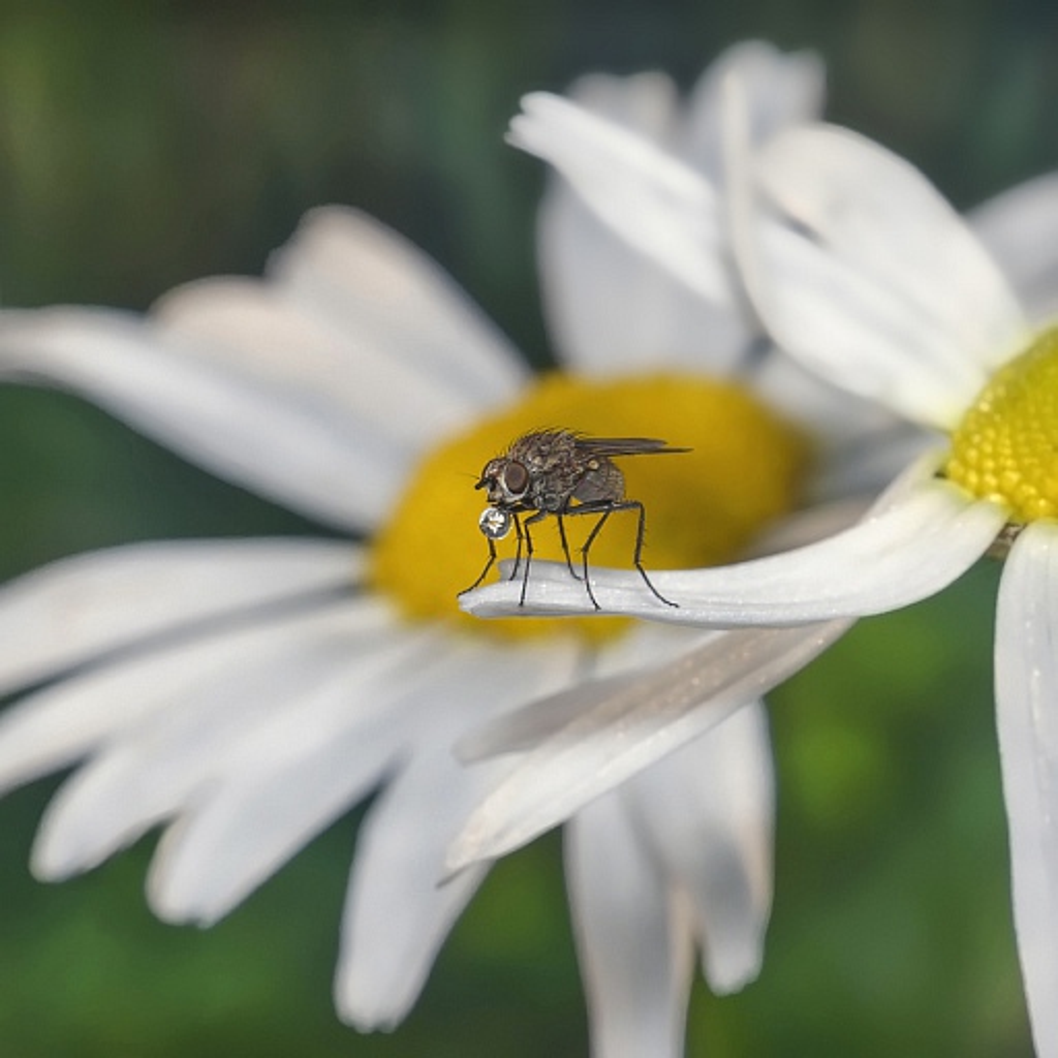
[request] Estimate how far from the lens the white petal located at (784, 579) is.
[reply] Around 7.6 centimeters.
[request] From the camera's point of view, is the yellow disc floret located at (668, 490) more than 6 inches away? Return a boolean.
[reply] False
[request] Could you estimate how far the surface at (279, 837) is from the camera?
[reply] Around 9.5 centimeters.
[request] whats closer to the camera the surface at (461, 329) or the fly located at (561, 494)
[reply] The fly located at (561, 494).
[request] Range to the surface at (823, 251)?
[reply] Around 9.7 centimeters.
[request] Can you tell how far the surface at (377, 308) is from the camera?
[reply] Around 12.6 centimeters.
